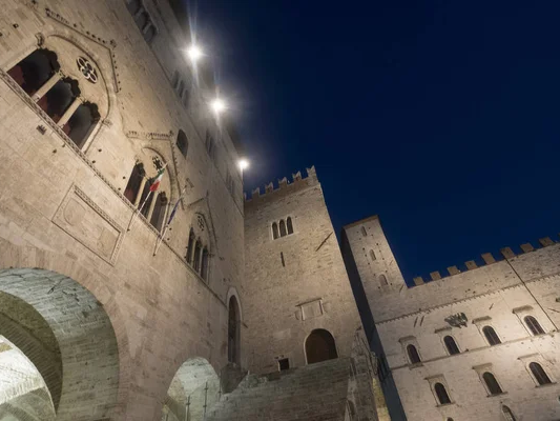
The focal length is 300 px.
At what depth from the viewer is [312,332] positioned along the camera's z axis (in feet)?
38.8

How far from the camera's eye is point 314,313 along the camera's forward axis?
39.9 feet

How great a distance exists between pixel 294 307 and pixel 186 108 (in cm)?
943

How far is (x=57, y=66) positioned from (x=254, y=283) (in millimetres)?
10842

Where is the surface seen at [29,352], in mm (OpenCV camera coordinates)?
(-4832, 2732, 5762)

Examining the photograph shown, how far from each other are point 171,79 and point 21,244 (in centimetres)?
936

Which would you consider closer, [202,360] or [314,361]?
[202,360]

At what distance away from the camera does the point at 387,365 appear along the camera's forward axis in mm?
18392

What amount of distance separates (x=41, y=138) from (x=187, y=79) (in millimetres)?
9424

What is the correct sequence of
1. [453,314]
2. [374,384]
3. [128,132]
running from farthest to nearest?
[453,314]
[374,384]
[128,132]

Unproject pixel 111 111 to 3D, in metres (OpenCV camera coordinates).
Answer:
(-4.05, -2.39, 7.20)

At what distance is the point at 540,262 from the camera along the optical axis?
17692 millimetres

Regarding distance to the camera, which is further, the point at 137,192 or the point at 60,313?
the point at 137,192

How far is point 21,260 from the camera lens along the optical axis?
4183 mm

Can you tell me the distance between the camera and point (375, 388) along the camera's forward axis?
452 inches

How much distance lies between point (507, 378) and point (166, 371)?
17.5 metres

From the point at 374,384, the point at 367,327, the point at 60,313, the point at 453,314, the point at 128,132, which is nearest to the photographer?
the point at 60,313

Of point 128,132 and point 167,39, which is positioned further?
point 167,39

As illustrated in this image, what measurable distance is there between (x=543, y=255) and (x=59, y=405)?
23.3m

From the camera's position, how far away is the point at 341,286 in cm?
1231

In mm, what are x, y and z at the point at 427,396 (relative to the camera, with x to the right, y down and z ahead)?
(8058, 10168, 16462)

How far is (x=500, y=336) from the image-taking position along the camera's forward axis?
1655 cm

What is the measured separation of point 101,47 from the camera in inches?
292
